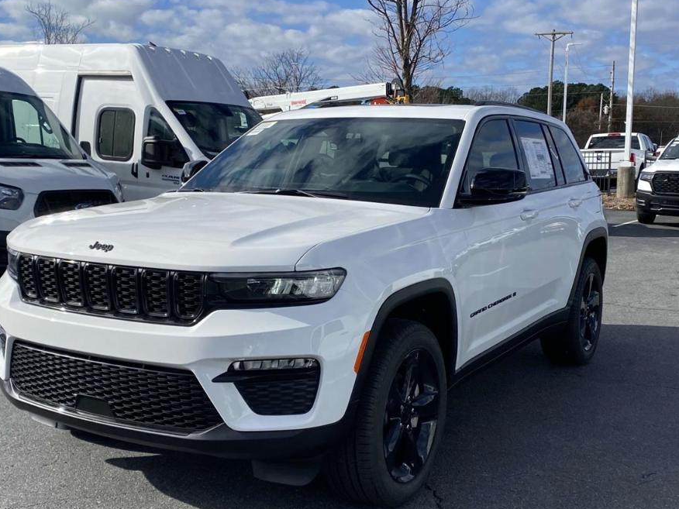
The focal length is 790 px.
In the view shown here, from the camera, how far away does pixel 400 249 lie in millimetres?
3521

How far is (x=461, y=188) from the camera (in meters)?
4.20

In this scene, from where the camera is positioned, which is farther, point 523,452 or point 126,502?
point 523,452

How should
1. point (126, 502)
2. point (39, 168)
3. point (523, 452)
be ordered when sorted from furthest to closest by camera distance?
1. point (39, 168)
2. point (523, 452)
3. point (126, 502)

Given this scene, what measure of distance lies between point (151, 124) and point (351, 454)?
776 centimetres

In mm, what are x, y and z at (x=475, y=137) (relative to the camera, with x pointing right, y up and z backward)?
(768, 661, -4494)

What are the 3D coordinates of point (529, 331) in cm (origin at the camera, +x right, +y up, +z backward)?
(120, -48, -500)

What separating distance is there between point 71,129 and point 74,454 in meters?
7.69

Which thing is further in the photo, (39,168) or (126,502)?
(39,168)

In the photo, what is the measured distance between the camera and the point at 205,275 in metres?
3.00

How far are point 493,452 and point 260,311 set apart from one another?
1.91 m

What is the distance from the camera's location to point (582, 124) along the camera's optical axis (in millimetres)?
76849

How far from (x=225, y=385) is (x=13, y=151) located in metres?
5.86

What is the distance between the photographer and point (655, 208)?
635 inches

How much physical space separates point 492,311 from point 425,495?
115cm

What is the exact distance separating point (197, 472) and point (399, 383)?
1112 millimetres

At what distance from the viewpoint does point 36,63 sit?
11.1 metres

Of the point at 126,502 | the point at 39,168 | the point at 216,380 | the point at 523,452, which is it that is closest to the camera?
the point at 216,380

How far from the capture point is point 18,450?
4.09m

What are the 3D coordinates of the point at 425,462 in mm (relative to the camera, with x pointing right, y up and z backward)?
(407, -978, -3726)

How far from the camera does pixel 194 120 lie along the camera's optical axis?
10.3 meters

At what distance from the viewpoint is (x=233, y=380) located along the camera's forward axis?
9.71ft

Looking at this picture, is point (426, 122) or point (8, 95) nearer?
point (426, 122)
